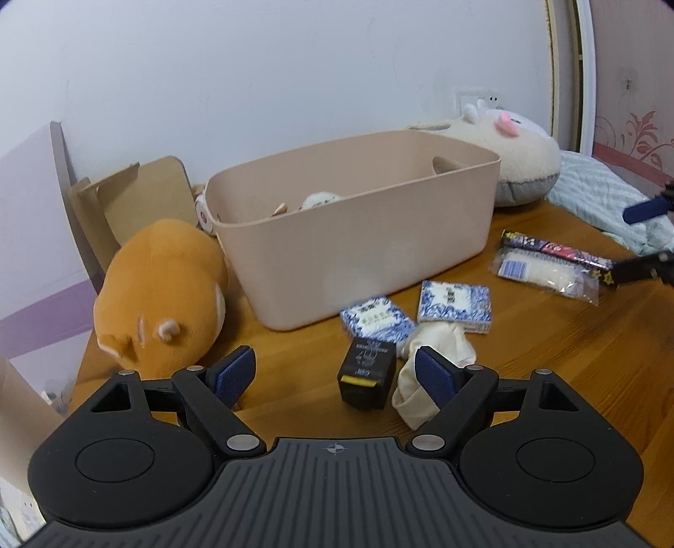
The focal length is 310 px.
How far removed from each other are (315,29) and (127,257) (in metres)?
0.482

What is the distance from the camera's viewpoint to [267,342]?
0.911 feet

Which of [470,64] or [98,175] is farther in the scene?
[470,64]

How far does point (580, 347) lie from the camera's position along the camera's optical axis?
21.4 centimetres

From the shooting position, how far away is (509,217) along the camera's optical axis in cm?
41.5

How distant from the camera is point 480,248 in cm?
33.1

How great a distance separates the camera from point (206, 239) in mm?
280

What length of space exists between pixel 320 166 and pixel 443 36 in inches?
17.40

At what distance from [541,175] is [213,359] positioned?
459 mm

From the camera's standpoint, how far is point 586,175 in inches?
18.24

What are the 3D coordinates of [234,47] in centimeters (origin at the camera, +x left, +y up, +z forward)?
(17.2, 38.4, 40.3)

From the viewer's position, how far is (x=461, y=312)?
24.8 cm

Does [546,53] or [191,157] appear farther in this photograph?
[546,53]

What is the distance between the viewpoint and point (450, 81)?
55.2 cm

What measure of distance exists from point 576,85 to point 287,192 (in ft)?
3.085

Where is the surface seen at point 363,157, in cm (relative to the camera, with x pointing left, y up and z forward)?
(-3.7, 16.9, 41.8)

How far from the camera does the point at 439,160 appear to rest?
0.389 meters

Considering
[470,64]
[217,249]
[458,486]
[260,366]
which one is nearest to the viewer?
[458,486]

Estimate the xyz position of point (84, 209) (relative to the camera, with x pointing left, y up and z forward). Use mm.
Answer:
(413, 111, 383)

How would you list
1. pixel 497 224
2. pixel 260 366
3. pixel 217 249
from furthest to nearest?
pixel 497 224, pixel 217 249, pixel 260 366

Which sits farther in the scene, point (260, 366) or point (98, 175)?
point (98, 175)

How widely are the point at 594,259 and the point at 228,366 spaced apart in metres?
0.373

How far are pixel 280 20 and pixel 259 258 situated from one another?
46.2cm
